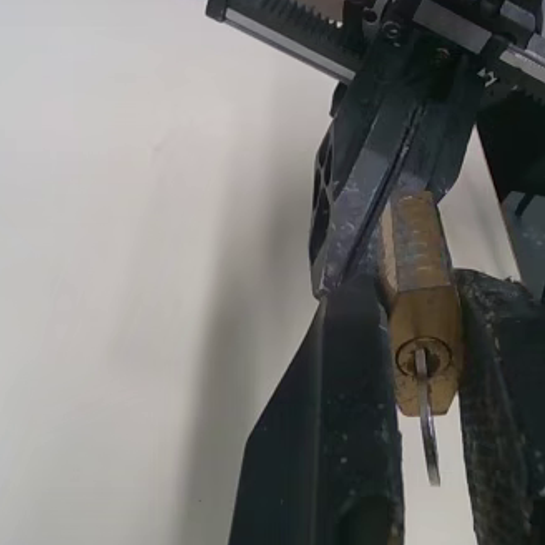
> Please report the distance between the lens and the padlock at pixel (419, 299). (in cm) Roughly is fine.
8 cm
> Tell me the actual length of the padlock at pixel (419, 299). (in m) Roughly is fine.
0.04 m
